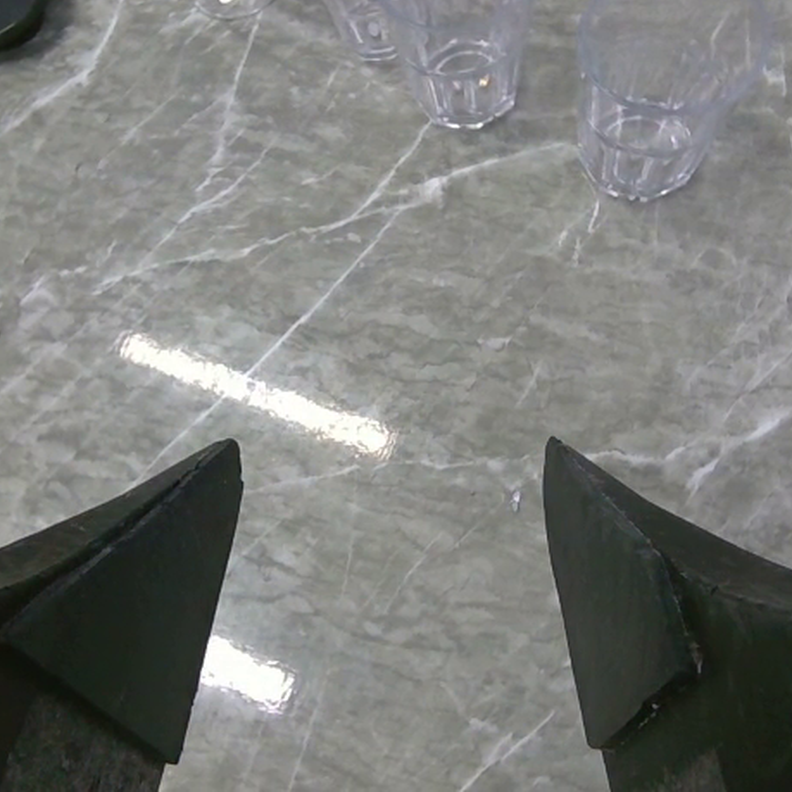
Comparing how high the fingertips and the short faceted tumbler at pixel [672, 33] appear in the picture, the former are lower.
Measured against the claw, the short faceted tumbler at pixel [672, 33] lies right.
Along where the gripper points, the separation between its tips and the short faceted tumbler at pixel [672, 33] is 0.34m.
